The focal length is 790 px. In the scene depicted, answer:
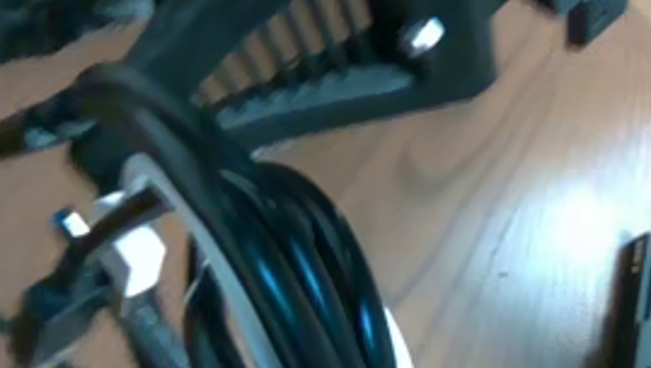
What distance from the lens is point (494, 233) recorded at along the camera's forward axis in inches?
20.85

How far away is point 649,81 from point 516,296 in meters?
0.401

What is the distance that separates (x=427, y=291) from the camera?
0.465 m

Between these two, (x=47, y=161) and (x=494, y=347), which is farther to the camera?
(x=494, y=347)

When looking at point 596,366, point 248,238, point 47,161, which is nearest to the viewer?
point 248,238

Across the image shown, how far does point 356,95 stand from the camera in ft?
0.484

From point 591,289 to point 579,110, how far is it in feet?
0.613

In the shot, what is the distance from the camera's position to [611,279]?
1.915 ft

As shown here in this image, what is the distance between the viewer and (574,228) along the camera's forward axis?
589 millimetres

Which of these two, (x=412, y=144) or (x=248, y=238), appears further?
(x=412, y=144)

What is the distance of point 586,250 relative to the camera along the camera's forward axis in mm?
583

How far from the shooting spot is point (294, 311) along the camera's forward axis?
78 mm

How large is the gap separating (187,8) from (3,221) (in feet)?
0.834

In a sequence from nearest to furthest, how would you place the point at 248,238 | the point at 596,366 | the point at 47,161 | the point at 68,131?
the point at 248,238
the point at 68,131
the point at 47,161
the point at 596,366

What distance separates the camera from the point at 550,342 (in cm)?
50.6

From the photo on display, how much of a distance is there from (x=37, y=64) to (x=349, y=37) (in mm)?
290

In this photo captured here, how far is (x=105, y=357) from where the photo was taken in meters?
0.339

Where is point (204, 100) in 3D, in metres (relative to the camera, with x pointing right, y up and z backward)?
(-0.021, 0.014, -0.142)

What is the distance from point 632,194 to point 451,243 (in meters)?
0.248

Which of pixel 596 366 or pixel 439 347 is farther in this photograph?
pixel 596 366

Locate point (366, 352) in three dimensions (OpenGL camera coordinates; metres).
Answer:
(0.005, -0.018, -0.083)

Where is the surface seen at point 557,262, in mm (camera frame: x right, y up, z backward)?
(168, -57, -553)
